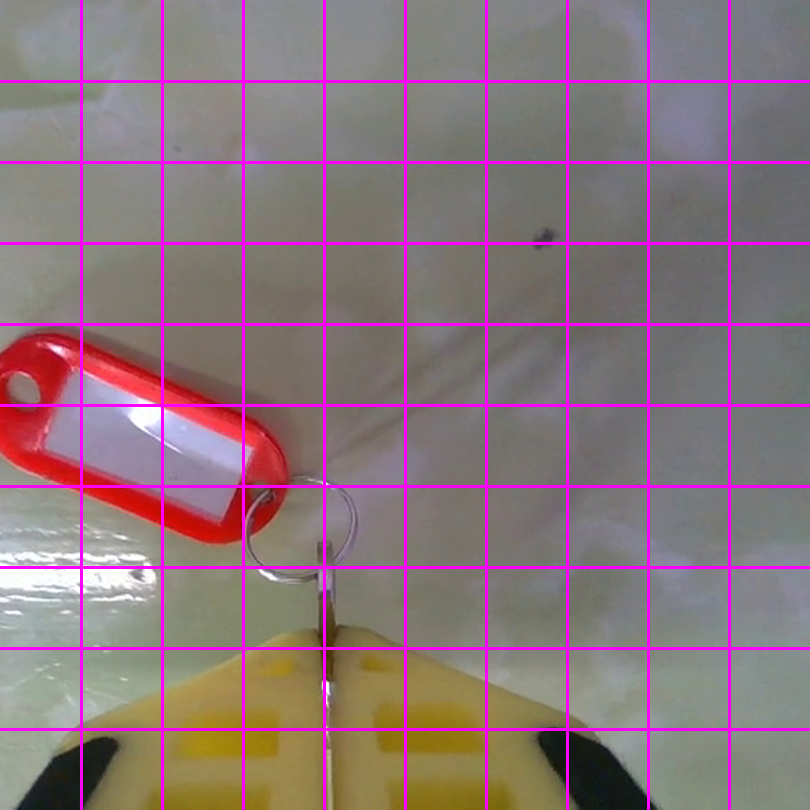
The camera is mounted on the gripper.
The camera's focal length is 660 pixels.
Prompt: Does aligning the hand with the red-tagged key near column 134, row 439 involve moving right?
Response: no

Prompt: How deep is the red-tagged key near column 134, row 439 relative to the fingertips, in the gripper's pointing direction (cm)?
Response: 2 cm

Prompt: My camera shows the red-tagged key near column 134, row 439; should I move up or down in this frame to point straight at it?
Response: up

